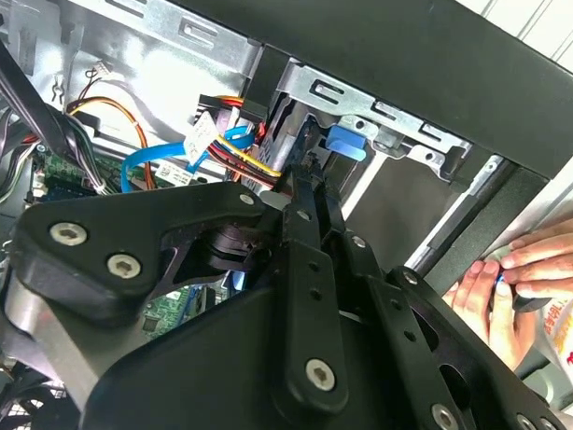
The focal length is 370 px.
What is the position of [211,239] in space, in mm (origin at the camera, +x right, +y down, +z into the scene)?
(-22, 7, 107)

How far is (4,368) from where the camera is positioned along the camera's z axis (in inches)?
13.78

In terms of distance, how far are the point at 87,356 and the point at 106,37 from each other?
0.27m

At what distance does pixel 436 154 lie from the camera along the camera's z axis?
15.9 centimetres

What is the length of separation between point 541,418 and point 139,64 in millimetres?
298

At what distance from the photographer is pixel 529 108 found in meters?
0.14

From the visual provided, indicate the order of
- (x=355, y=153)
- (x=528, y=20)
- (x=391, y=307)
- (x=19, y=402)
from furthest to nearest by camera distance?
(x=19, y=402)
(x=528, y=20)
(x=355, y=153)
(x=391, y=307)

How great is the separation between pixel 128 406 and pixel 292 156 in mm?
127

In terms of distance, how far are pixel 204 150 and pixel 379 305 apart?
0.345ft

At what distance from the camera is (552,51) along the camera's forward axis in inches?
11.76

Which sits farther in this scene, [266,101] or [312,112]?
[312,112]

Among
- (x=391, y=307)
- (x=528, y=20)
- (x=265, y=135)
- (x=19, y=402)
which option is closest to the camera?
(x=391, y=307)

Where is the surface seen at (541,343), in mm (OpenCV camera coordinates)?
(428, 216, 618)

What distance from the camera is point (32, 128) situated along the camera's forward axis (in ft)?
0.56

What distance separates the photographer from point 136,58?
270mm

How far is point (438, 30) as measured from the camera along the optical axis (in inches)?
4.66

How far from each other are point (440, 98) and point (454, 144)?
2.3cm

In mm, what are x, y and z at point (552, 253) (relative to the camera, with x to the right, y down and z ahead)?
(263, 38, 365)

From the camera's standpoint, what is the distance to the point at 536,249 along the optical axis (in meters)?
0.37

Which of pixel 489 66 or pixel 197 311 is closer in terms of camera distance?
pixel 489 66

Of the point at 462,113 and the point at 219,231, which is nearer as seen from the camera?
the point at 219,231

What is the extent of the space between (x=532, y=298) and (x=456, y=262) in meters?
0.28

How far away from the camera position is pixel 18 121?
0.24 metres
